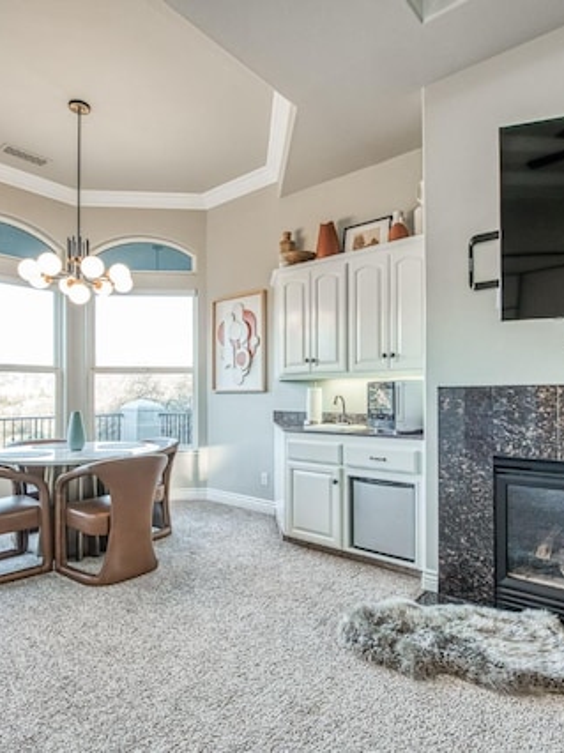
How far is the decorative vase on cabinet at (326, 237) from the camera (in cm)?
401.2
